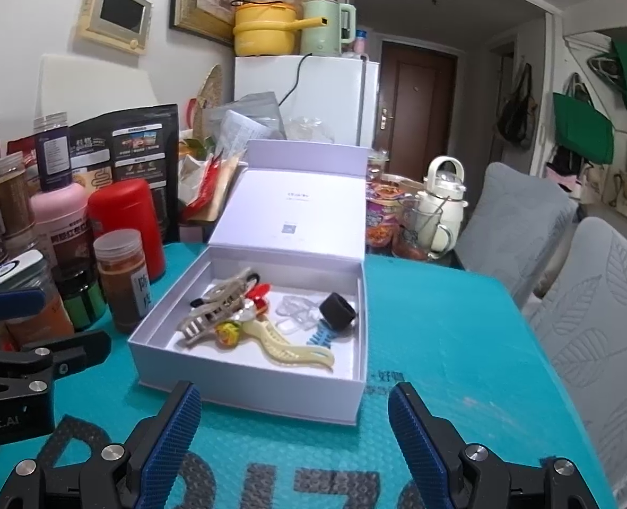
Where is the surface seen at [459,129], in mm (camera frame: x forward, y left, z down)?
(3305, -1671, -1473)

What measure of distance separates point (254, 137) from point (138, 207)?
33.4cm

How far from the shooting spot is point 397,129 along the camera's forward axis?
3676mm

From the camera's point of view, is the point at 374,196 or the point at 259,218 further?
the point at 374,196

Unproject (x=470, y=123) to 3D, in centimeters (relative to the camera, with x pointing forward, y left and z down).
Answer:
(307.3, -169.9, -147.1)

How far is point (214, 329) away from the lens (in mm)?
359

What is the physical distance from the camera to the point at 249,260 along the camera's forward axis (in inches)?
17.91

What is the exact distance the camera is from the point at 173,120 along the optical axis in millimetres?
489

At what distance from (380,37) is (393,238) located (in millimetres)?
3625

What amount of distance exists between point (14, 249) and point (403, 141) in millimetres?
3987

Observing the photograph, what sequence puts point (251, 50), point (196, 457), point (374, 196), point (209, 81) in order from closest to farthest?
1. point (196, 457)
2. point (374, 196)
3. point (209, 81)
4. point (251, 50)

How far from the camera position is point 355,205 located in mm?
521

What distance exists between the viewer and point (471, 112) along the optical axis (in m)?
3.02

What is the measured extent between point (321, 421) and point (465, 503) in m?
0.23

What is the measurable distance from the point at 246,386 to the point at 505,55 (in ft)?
11.20

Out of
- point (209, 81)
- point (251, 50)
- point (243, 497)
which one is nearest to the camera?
point (243, 497)

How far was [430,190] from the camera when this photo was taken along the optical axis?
0.62 metres

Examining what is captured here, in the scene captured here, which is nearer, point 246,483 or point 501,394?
point 246,483

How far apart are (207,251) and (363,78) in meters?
0.89

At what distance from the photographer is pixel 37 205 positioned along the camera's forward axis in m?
0.34

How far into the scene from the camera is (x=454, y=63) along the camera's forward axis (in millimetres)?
3159

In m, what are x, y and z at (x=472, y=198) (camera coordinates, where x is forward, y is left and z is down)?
(3.060, -1.635, -0.615)

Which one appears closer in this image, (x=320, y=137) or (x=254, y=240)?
(x=254, y=240)
